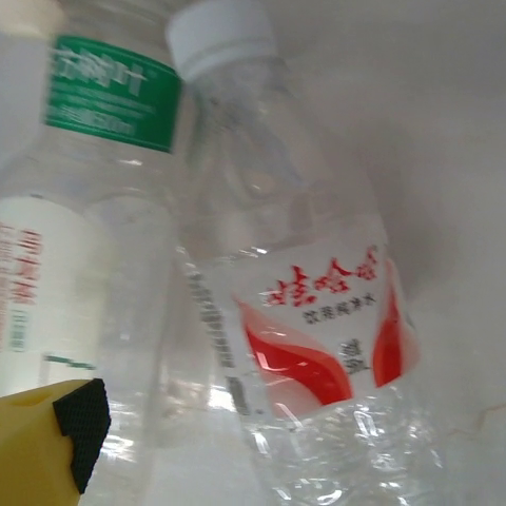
Operator: Does the green-banded bottle at (42, 286) appear on the left or right relative to the tool tip?
A. left B. right
Robot: A
Operator: What's the lateral misalignment of the crumpled red-labelled bottle at (317, 316) relative to the jaws, in centimetres?
Robot: right by 0.2 centimetres
Operator: Suppose you drive the end effector forward by 3.9 centimetres. Would you still come up short of the crumpled red-labelled bottle at (317, 316)?
A. Yes B. No
Robot: B
Operator: How far forward until the jaws are level with the green-banded bottle at (42, 286)?
A. 1.6 centimetres B. 3.1 centimetres
Robot: B
